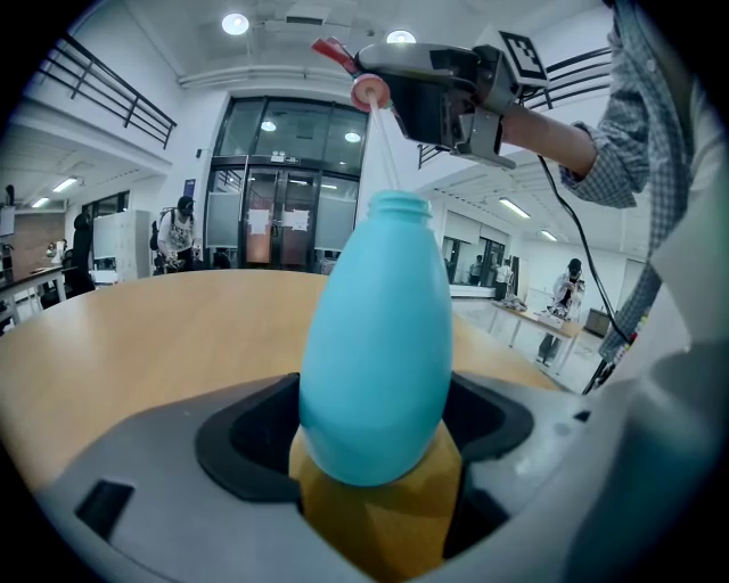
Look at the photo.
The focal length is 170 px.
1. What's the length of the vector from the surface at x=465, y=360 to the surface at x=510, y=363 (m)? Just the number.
0.080
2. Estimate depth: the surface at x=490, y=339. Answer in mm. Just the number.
280
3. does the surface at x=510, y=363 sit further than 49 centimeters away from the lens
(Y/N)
N
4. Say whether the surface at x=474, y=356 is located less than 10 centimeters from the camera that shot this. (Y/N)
N
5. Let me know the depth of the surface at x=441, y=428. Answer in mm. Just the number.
110
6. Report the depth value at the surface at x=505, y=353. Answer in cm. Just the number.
23.0
